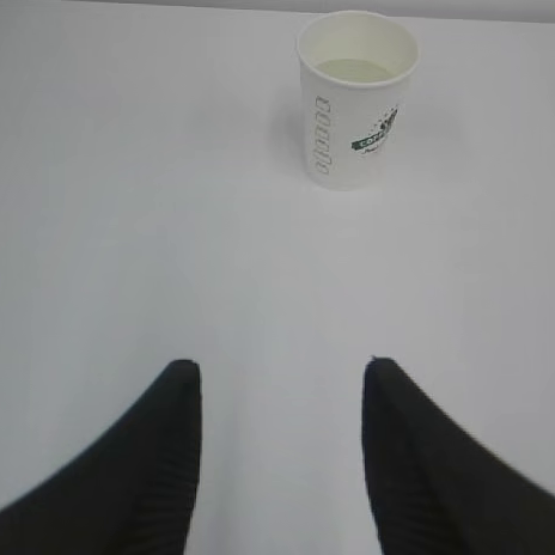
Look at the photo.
- What's the actual width across the paper cup at pixel (357,99), in mm? Digits only.
= 71
- Measure the paper cup at pixel (357,99) for me, longest side. Answer in mm. Digits only.
= 128
- How far does the paper cup at pixel (357,99) lie from the point of view of this shot, in mm? Digits only.
= 395
